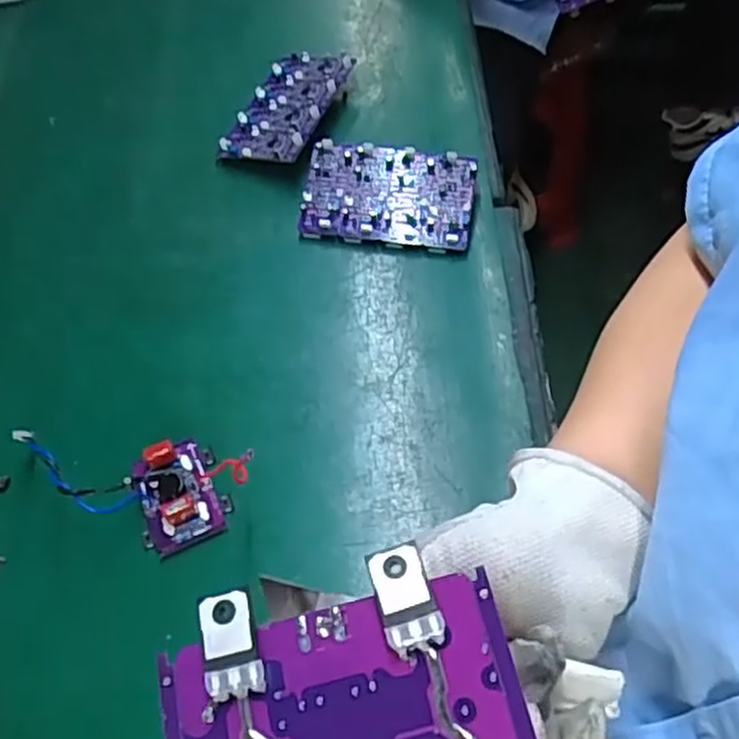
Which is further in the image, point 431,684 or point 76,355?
point 76,355

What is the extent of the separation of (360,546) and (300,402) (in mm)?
163

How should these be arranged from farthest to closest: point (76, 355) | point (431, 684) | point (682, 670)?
point (76, 355)
point (682, 670)
point (431, 684)

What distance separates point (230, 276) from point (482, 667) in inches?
27.08

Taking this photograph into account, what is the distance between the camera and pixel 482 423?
720 millimetres

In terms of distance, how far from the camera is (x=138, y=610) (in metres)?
0.650

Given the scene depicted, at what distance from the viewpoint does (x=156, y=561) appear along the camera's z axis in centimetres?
66.9

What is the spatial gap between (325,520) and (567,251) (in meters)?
1.265

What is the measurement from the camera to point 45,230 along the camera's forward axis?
84.8 centimetres

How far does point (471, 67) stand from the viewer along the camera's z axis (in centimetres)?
100.1

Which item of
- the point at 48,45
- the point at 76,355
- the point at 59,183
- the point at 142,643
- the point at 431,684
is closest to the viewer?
the point at 431,684

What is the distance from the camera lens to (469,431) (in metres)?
0.718

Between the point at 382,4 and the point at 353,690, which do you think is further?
the point at 382,4

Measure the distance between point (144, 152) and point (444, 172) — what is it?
368mm

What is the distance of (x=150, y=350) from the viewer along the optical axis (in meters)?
0.764

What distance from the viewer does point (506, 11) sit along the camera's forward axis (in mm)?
1267

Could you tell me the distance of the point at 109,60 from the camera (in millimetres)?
1007

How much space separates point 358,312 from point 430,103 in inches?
14.31

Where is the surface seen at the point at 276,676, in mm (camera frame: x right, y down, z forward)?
(-26, 86, 208)

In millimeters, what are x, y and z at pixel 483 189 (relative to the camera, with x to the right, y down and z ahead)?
(134, -212, 875)

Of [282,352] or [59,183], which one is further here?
[59,183]

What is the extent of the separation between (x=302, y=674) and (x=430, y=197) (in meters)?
0.695

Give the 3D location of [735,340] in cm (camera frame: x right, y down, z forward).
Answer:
(12.7, -1.0, 25.8)
